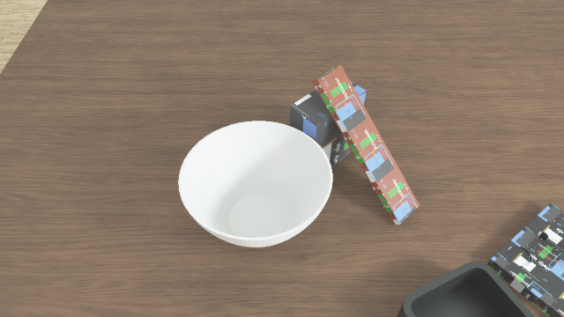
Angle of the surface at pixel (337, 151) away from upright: 0°
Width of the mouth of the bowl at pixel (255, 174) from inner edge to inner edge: 17.1 cm
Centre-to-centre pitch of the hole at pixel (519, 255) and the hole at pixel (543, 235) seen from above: 4.7 cm
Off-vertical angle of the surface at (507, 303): 1°
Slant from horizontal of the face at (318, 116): 1°
